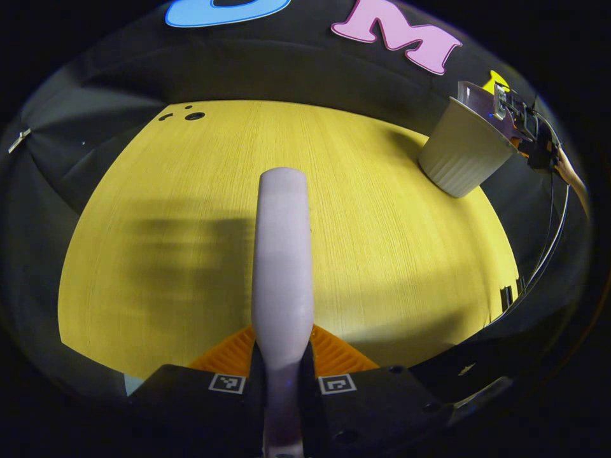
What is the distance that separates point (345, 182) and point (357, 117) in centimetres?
34.1

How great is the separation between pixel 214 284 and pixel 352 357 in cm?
17.5

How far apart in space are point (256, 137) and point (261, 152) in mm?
59

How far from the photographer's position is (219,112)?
39.2 centimetres

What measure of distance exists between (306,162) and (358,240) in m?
0.178

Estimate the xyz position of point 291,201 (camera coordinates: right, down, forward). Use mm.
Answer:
(-10, -21, 137)

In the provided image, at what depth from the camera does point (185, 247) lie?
0.725 ft

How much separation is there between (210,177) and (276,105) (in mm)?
340

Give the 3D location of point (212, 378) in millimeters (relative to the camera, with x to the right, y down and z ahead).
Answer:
(-38, 74, 58)

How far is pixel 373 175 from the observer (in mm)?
369

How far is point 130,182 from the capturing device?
0.243 meters

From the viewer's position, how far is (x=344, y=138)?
0.420 meters

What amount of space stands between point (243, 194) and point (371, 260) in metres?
0.210

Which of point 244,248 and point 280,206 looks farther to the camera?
point 244,248

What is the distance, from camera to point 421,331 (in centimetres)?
22.6

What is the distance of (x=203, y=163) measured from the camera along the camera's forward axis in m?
0.297

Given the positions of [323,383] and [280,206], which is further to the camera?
[280,206]

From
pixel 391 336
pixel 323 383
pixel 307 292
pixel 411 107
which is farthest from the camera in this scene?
pixel 411 107

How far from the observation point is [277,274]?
0.374 feet

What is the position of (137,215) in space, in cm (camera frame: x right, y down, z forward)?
(-24.2, -2.5, 22.2)

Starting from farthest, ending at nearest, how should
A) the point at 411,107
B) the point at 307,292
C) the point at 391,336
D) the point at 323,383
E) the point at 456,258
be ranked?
the point at 411,107 > the point at 456,258 > the point at 391,336 > the point at 307,292 > the point at 323,383

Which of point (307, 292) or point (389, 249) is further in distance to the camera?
point (389, 249)

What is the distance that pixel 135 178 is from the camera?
0.250 metres
